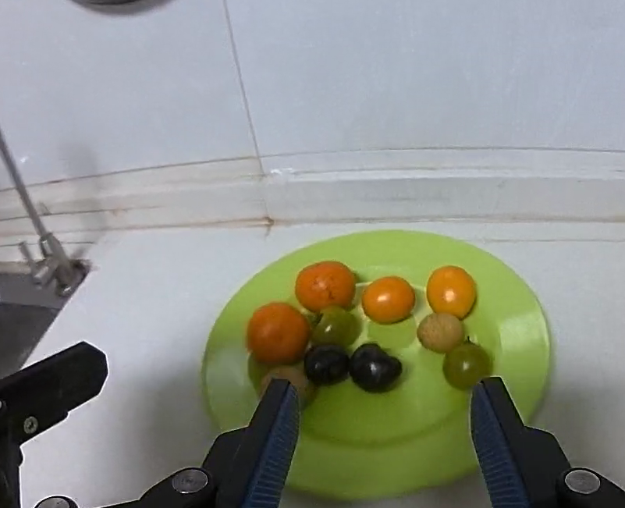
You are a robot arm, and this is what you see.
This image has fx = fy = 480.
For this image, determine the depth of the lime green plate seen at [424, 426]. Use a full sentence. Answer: The lime green plate seen at [424, 426] is at a depth of 9.6 in.
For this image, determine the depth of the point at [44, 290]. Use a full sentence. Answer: The point at [44, 290] is at a depth of 17.6 in.
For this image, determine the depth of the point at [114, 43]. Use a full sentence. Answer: The point at [114, 43] is at a depth of 15.1 in.
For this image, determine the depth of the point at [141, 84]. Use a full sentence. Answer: The point at [141, 84] is at a depth of 15.9 in.
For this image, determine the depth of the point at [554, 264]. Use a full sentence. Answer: The point at [554, 264] is at a depth of 13.0 in.
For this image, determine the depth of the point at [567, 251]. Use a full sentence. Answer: The point at [567, 251] is at a depth of 13.3 in.
